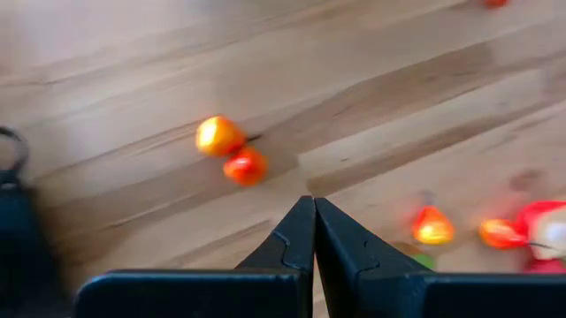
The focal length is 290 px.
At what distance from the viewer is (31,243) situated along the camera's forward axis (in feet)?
0.659

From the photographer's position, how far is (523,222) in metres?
0.274

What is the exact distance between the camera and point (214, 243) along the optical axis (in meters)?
0.235

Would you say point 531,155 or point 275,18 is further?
point 531,155

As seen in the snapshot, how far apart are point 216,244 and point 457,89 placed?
0.275 m

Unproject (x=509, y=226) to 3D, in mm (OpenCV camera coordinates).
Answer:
(217, 63, 272)

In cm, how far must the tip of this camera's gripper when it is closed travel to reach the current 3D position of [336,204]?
15.5

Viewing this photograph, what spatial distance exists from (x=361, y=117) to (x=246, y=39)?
0.401 ft

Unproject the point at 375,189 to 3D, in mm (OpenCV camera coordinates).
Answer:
(84, 26, 267)

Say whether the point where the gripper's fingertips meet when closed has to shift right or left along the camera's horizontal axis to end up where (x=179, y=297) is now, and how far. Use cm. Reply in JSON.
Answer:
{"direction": "left", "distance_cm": 2.3}

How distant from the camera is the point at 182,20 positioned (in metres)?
0.230

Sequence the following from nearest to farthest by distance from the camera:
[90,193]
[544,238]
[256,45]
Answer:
[90,193] < [256,45] < [544,238]

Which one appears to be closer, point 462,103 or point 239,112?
point 239,112

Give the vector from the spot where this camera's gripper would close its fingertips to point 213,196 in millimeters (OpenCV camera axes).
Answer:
(-69, 10, 126)

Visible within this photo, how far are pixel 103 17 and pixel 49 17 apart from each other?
1.42 inches

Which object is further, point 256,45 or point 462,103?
point 462,103

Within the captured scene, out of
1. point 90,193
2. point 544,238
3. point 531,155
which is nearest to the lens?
point 90,193

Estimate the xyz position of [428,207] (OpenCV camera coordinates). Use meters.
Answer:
(0.140, 0.045, 0.278)

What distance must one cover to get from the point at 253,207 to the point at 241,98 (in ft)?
0.302

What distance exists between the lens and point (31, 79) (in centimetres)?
20.8

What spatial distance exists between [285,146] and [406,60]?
146 millimetres

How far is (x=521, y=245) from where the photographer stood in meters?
0.274

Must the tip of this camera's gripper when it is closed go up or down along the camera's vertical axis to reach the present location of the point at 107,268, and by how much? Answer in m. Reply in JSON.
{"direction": "down", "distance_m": 0.064}

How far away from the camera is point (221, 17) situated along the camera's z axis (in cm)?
23.6

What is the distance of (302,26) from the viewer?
0.251 meters

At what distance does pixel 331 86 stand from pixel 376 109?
0.049 meters

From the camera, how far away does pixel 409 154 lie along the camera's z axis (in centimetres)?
27.4
